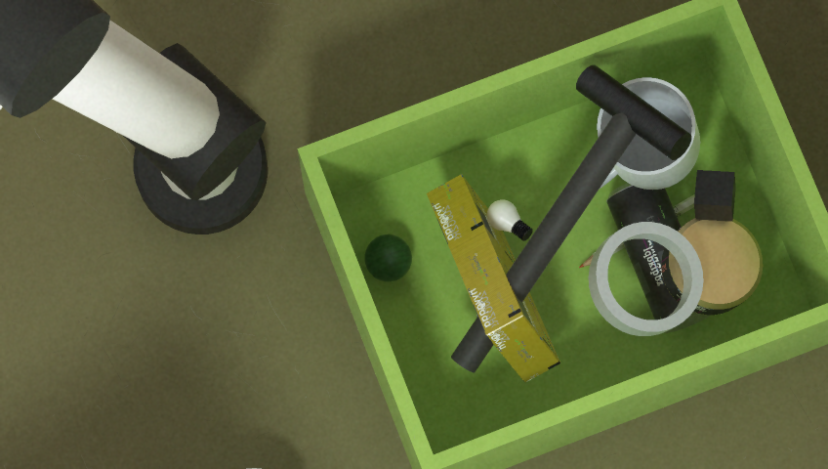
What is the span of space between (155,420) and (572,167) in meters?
0.441

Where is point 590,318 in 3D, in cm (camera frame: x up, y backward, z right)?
(-7.5, -270.2, 15.9)

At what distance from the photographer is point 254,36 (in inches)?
108.68

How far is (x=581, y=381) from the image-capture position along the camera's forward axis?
2.690 metres

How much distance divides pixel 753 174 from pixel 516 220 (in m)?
0.243

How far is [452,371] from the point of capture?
2692 millimetres

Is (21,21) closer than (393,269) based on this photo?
Yes

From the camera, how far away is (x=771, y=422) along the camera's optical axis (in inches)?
105.70

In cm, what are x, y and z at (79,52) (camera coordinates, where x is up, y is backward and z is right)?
(11.9, -197.1, -21.9)

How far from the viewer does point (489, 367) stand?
269.3 centimetres

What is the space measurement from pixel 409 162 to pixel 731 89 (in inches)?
11.67

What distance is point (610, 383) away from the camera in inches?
105.89

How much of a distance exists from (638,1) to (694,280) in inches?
12.20

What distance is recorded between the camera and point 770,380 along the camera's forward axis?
8.834 feet

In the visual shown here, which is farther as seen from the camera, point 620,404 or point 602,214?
point 602,214

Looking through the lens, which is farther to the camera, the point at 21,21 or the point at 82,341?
the point at 82,341

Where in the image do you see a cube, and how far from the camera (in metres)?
[715,195], 2.604 metres

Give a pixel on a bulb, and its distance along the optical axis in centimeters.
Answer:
(508, 219), 263.0 centimeters

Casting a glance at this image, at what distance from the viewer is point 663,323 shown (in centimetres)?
257.9
